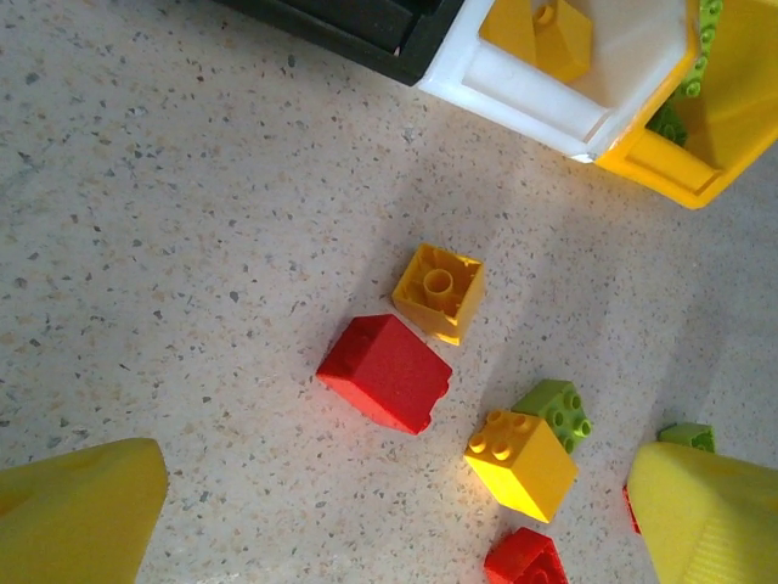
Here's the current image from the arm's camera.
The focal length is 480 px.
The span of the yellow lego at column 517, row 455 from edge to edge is 5.1 centimetres.
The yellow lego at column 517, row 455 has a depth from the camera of 21.5 centimetres.
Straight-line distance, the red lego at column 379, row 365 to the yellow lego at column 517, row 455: 8.5 centimetres.
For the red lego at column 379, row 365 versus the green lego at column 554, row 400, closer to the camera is the red lego.
